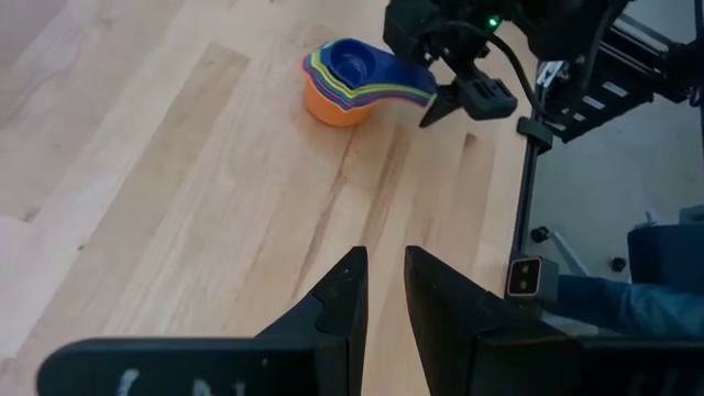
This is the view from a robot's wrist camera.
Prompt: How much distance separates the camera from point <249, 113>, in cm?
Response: Approx. 39.0 cm

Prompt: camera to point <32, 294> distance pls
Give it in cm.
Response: Approx. 29.1 cm

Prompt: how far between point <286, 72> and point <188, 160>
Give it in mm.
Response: Approx. 153 mm

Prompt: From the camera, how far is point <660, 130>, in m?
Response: Approx. 1.865 m

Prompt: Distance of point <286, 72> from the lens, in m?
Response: Approx. 0.417 m

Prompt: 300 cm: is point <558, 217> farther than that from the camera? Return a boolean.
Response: False

